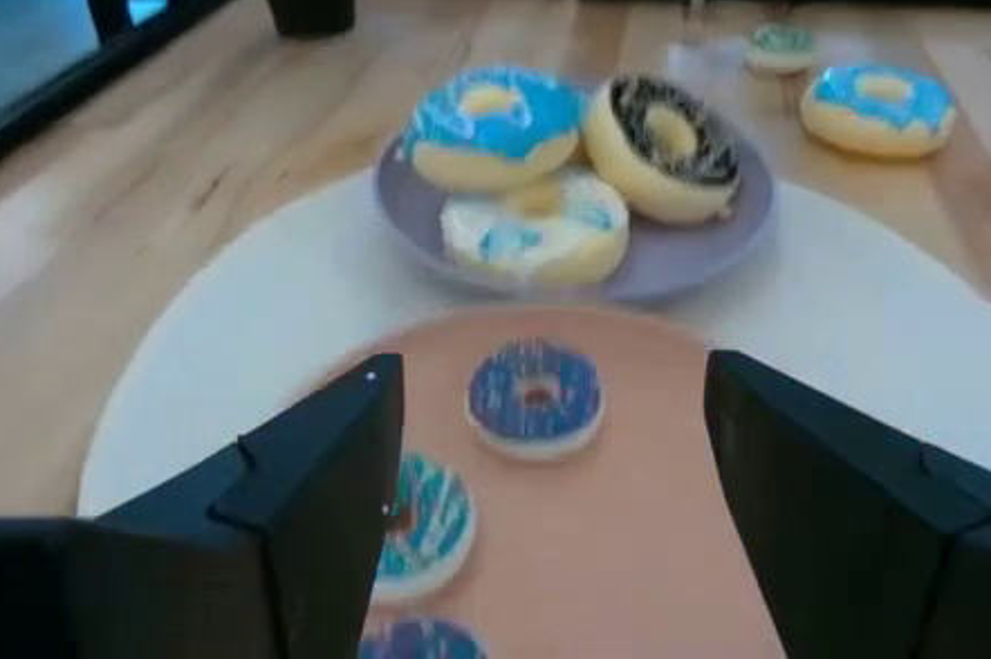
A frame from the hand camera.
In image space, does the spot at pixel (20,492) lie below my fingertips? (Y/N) Y
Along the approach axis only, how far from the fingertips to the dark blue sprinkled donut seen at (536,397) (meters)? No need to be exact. 0.13 m
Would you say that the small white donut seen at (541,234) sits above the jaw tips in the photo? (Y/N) Y
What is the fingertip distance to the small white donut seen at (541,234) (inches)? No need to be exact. 8 in
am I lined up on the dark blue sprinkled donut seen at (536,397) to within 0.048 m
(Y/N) N
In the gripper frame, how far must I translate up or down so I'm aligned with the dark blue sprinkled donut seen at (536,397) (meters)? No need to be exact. down by 0.08 m
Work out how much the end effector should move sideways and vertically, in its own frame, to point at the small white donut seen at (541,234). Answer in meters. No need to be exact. right by 0.01 m / down by 0.04 m
